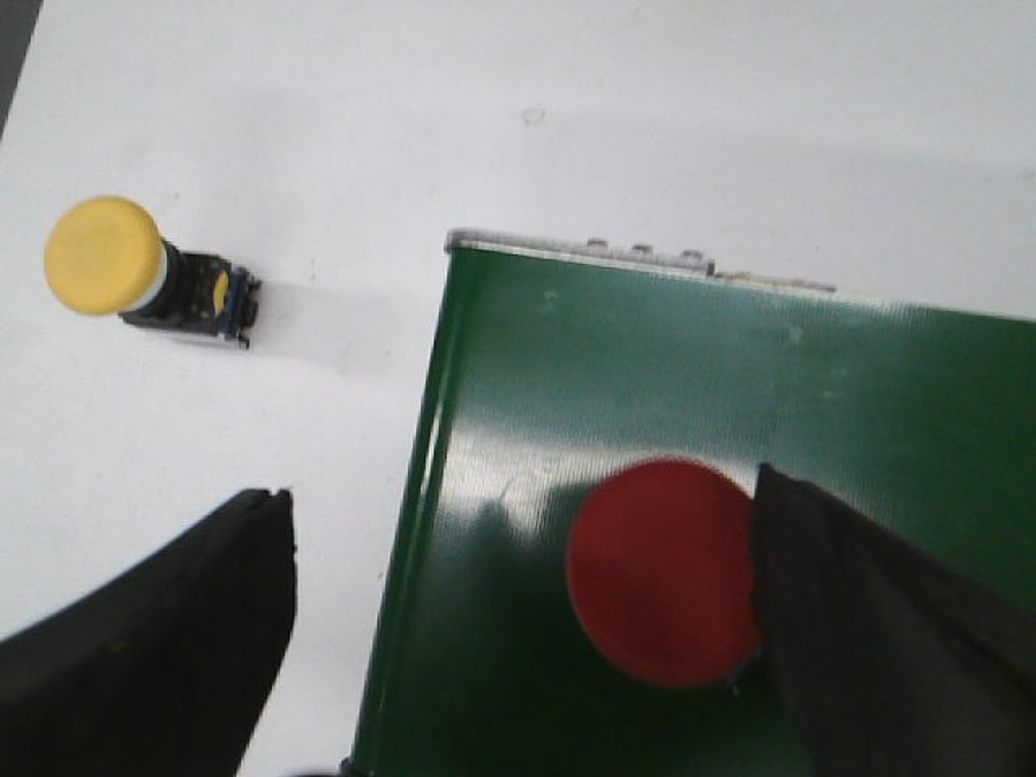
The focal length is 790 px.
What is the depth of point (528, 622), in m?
0.219
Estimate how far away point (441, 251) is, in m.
0.313
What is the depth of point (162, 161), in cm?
34.0
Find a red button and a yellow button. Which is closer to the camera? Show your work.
Red button: at (659, 557), depth ≈ 15.8 cm
Yellow button: at (106, 254), depth ≈ 25.5 cm
Comparison: 15.8 < 25.5
Answer: red button
